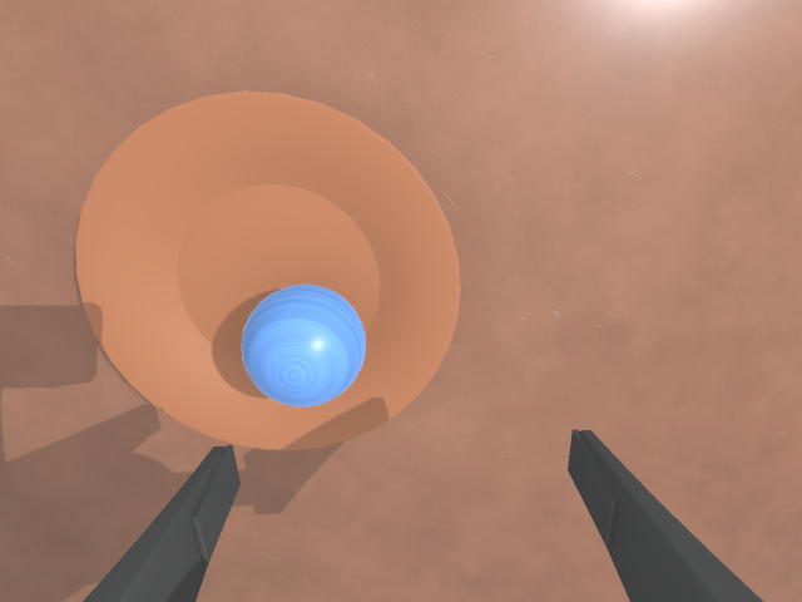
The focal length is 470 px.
Is the tool tip left of the plate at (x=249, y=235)? -> no
Give me the fingertip distance to the surface at (x=765, y=593). Give it in inches. Leave out the unit. -> 14.5
Figure out whether the surface at (x=271, y=24) lies left or right of the hand. -> left
Tell me if the tool tip is pointed at the ball with no more than 0.65 inches of miss. -> no
What advance is still needed to bring the fingertips level with the ball, in inches? Leave out the unit. -> 2.1
The surface at (x=580, y=83), relative to the gripper: left side or right side? -> right
What's the approach-axis offset to the plate from the fingertips, in inches? Leave out the unit. -> 4.2
Camera distance of the surface at (x=271, y=24), in inches? Leave out the unit. -> 7.8
